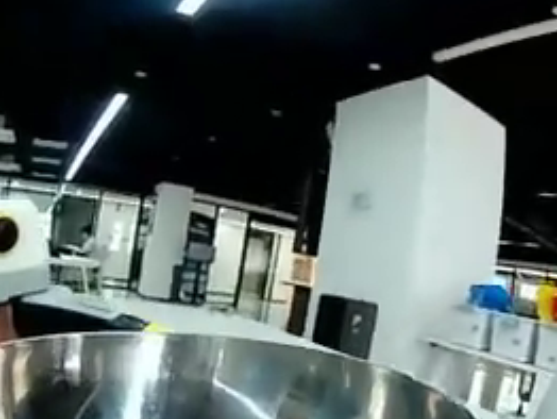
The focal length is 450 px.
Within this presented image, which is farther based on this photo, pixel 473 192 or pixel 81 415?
pixel 473 192

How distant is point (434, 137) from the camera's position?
2.95 metres

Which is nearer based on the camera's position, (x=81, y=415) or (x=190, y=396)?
(x=81, y=415)

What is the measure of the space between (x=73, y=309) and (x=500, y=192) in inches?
143.15

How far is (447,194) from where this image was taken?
9.725 ft

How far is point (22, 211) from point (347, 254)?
10.253 feet

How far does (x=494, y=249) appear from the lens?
322.8 centimetres

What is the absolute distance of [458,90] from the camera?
3.27 m

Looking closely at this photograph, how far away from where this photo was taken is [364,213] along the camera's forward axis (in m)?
3.23

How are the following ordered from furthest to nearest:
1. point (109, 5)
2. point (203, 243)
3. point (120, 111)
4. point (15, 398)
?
1. point (203, 243)
2. point (120, 111)
3. point (109, 5)
4. point (15, 398)

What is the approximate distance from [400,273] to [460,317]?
501mm

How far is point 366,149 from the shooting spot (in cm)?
337.1

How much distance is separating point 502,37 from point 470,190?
1158 millimetres

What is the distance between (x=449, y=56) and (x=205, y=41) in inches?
71.84

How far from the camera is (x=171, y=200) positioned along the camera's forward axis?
614.5 cm

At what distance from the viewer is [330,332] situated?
2.78 meters

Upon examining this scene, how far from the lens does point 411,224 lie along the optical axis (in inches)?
111.96

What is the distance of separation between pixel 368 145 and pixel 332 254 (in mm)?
879

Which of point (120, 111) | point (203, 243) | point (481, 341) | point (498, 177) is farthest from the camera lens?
point (203, 243)

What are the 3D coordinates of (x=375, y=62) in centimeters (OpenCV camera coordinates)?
(76.0, -114.5, 327.9)

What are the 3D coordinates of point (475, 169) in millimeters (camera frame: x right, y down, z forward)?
(1479, -371, 3164)

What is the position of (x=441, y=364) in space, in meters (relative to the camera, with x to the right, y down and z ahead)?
(1.116, 0.958, 2.727)

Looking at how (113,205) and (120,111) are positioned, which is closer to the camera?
(120,111)
